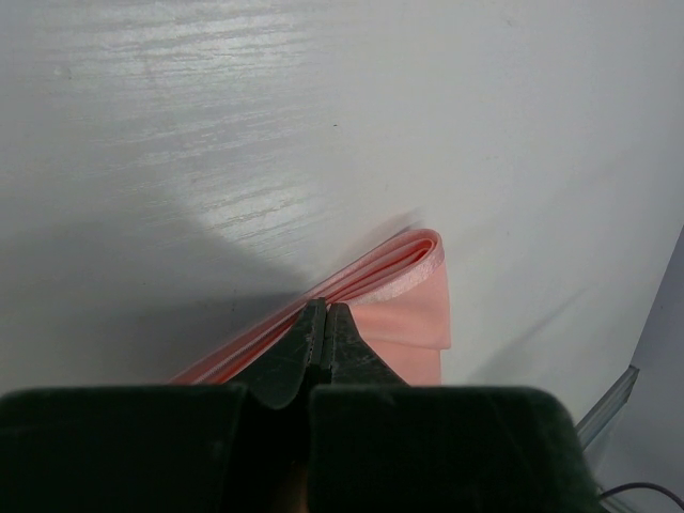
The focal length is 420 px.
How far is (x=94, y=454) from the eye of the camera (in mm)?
31

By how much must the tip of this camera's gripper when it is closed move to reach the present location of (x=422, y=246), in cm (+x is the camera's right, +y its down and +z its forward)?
(3.8, -2.3, 2.5)

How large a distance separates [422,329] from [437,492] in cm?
17.2

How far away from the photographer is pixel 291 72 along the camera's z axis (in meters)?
0.117

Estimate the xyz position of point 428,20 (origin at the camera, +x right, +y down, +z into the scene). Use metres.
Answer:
(0.028, -0.082, 0.141)

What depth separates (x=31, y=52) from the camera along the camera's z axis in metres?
0.081

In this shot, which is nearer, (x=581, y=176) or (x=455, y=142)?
(x=455, y=142)

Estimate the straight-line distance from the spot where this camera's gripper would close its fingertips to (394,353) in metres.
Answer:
0.060

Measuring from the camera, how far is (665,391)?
63.4cm

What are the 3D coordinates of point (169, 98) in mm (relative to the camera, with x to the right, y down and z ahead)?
(-42, -39, 99)

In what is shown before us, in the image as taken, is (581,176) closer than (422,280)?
No

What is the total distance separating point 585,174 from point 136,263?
0.272 m

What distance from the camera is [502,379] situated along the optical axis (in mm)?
308

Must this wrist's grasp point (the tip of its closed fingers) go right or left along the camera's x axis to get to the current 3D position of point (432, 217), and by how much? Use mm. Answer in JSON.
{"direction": "right", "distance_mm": 44}

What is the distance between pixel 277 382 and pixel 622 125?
30.9 centimetres

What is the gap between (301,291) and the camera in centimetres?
14.9

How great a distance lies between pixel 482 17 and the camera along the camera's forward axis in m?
0.158

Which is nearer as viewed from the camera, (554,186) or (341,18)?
(341,18)

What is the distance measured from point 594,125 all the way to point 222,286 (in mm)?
246

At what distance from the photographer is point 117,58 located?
0.090 metres

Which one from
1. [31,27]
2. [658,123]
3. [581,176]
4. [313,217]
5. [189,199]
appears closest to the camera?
[31,27]

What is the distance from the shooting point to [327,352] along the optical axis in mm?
96

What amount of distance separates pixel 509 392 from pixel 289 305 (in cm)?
11.8

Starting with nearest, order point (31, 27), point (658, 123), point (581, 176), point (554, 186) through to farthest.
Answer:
point (31, 27)
point (554, 186)
point (581, 176)
point (658, 123)

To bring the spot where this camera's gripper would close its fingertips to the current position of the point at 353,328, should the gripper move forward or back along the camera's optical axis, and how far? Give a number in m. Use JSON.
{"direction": "back", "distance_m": 0.036}

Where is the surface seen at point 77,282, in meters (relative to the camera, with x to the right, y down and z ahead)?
(-0.065, 0.005, 0.101)

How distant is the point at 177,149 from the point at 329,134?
4.8 cm
